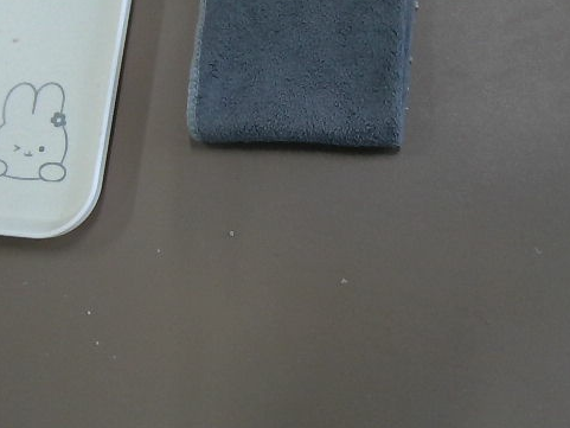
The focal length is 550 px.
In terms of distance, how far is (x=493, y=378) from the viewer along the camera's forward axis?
27.1 centimetres

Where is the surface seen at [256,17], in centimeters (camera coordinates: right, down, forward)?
(-1.6, -11.6, 32.7)

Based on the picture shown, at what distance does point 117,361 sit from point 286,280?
0.11 metres

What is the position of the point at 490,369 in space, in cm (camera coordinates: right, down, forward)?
(10.4, 7.9, 27.2)

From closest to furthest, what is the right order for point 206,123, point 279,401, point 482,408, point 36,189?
point 482,408 → point 279,401 → point 206,123 → point 36,189

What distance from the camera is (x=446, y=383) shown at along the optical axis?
0.904ft

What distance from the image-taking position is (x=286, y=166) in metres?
0.32

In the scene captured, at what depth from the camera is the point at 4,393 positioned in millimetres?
331

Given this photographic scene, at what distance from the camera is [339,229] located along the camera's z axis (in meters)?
0.30

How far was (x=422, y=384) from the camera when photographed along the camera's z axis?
0.28 metres

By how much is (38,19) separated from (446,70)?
264 millimetres

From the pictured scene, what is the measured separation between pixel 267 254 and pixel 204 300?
0.04 meters

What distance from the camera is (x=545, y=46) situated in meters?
0.29

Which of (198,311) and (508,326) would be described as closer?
(508,326)

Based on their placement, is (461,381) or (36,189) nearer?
(461,381)

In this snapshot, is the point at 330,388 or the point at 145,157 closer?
the point at 330,388

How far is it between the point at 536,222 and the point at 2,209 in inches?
12.37

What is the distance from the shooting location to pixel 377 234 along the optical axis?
0.975 feet

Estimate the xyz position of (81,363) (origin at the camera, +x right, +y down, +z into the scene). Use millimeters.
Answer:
(-118, 87, 323)

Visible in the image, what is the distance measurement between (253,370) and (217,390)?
0.02 m

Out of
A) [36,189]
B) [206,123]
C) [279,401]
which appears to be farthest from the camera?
[36,189]

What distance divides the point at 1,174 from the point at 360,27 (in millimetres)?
239

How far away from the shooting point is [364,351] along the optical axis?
0.29m
